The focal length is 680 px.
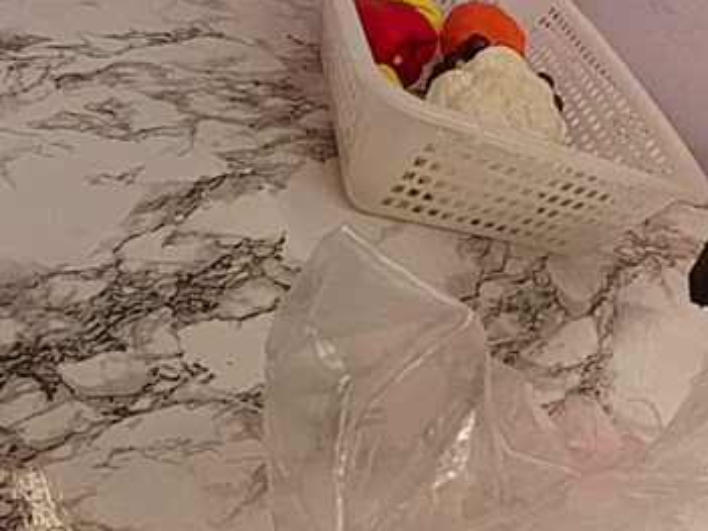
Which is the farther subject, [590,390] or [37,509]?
[590,390]

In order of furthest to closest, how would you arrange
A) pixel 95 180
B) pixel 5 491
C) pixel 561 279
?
pixel 561 279
pixel 95 180
pixel 5 491

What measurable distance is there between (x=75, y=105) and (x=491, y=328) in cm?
28.7

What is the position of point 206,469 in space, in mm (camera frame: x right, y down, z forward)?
(-60, 85, 269)

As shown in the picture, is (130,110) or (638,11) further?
(638,11)

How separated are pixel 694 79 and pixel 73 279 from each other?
2.517 feet

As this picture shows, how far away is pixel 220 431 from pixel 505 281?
22.4 centimetres

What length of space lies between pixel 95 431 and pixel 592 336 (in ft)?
1.030

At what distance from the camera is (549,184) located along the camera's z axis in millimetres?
391

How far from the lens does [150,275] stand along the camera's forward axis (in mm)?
325

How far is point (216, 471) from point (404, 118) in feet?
0.637

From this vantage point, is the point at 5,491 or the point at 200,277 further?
the point at 200,277

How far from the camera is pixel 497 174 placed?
1.245 ft

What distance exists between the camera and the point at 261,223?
0.381 metres

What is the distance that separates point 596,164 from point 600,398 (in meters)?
0.142

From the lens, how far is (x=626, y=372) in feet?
1.379

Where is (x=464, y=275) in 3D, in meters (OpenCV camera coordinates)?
(0.069, 0.006, 0.422)

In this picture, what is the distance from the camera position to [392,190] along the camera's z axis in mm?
396

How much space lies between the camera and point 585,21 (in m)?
0.567

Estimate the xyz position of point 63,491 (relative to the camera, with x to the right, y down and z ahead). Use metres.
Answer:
(-0.111, 0.088, 0.237)

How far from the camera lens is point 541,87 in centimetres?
42.3

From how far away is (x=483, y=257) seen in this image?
0.441 m

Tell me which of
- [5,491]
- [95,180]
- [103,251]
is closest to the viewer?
[5,491]
